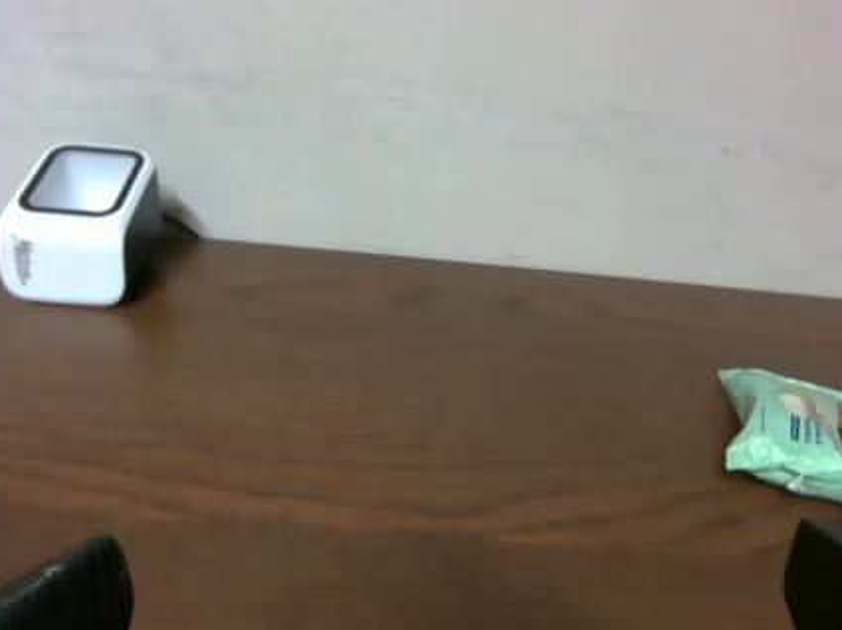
> Does the scanner measure less than 5.6 centimeters from side to side?
Options: No | Yes
No
> What distance separates the green packet from the camera?
Options: 71 centimeters | 38 centimeters | 11 centimeters | 20 centimeters
38 centimeters
